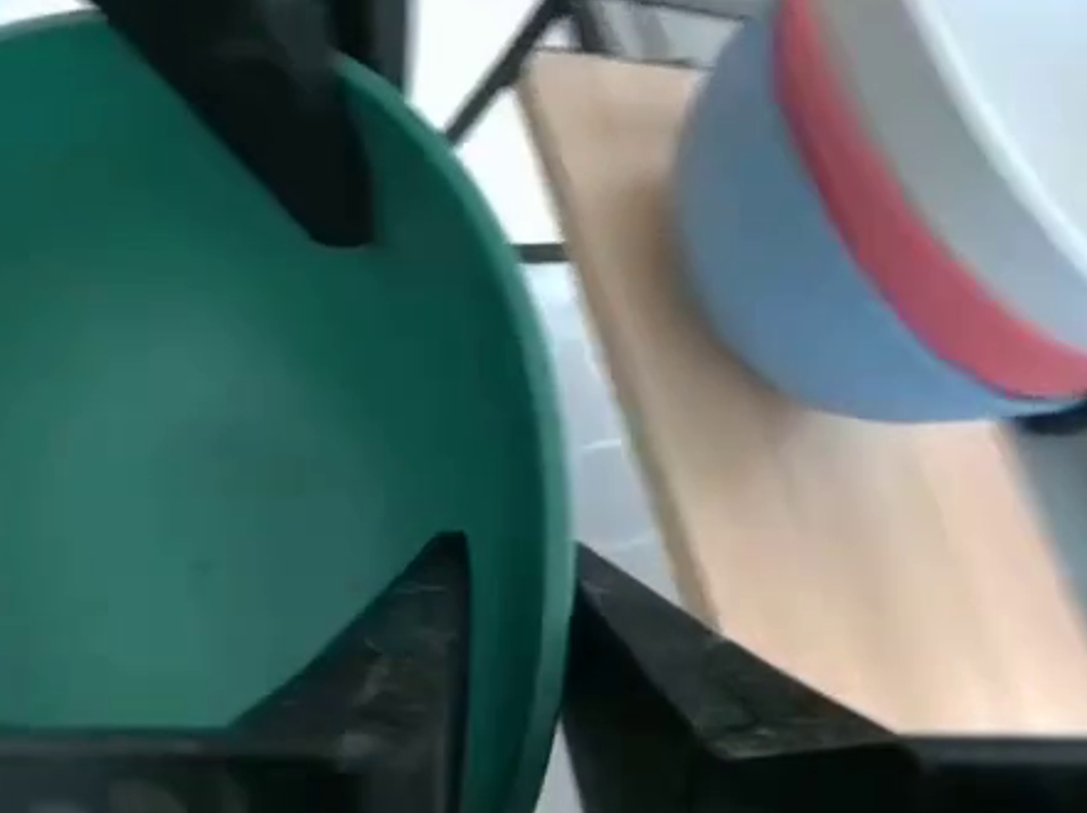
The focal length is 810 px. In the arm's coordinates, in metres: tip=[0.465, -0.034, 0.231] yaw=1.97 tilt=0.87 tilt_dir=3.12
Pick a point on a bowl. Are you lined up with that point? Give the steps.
Bowl: pixel (65, 429)
Where the gripper would land if lowered straight down: (324, 655)
Offset right in the image ≈ -0.060 m
Offset up in the image ≈ 0.041 m
Image right, in the arm's axes = (cos(yaw), sin(yaw)) = (cos(1.97), sin(1.97)) = (-0.389, 0.921)
Image up, in the arm's axes = (-sin(yaw), cos(yaw)) = (-0.921, -0.389)
Move = offset right × image right + offset up × image up = -0.060 × (-0.389, 0.921) + 0.041 × (-0.921, -0.389) = (-0.014, -0.071) m
New position = tip + move = (0.465, -0.034) + (-0.014, -0.071) = (0.451, -0.105) m
Distance to move = √((-0.014)² + (-0.071)²) = 0.072 m
Lined up (within 0.02 m)? 0.072 ≥ 0.02, so no
